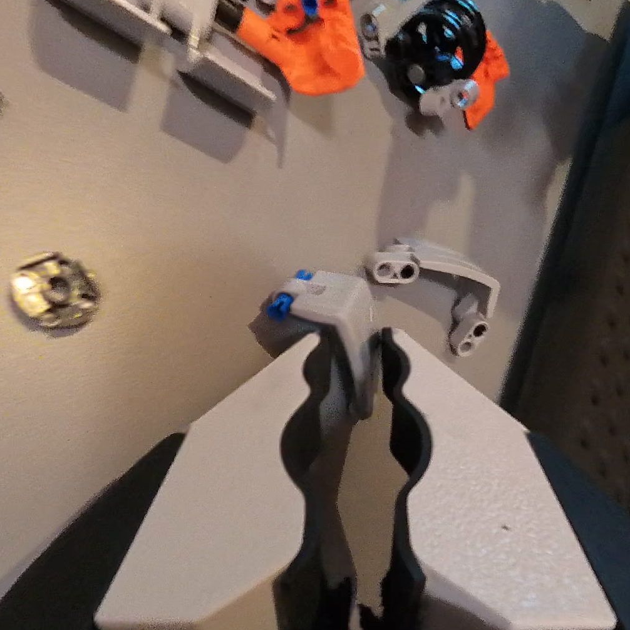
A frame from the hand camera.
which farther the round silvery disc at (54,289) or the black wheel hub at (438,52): black wheel hub
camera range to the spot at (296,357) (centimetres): 11.8
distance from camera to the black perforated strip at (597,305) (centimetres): 22.8
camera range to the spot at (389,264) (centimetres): 16.5
